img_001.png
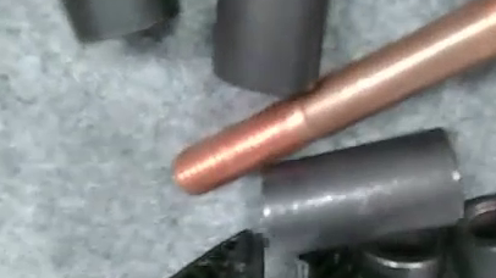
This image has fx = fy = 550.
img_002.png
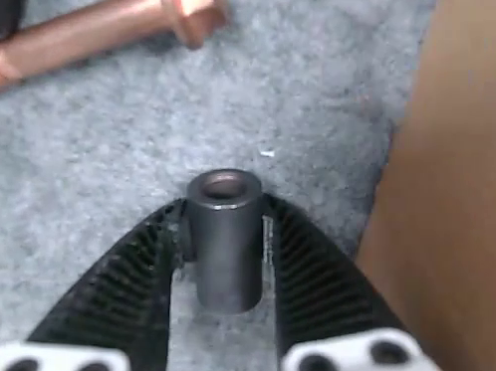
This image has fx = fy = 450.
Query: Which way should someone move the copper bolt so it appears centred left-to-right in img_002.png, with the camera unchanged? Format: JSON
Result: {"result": "right"}
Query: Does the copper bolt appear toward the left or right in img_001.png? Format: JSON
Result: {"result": "right"}
